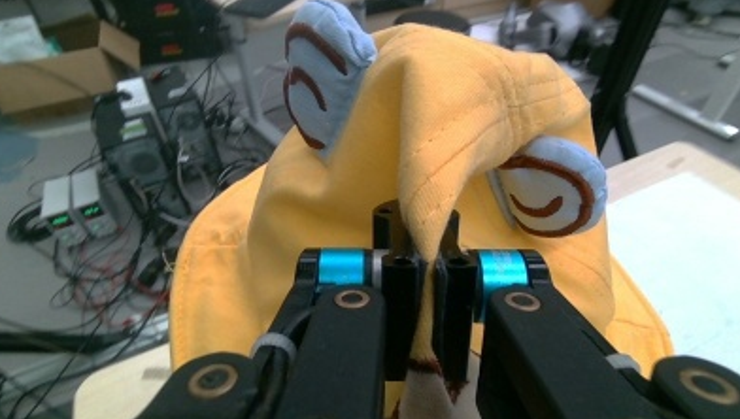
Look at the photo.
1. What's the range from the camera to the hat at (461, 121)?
From where the picture was taken, the hat at (461, 121) is about 9.8 centimetres away.
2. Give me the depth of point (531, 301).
The image puts point (531, 301) at a depth of 7.4 centimetres.
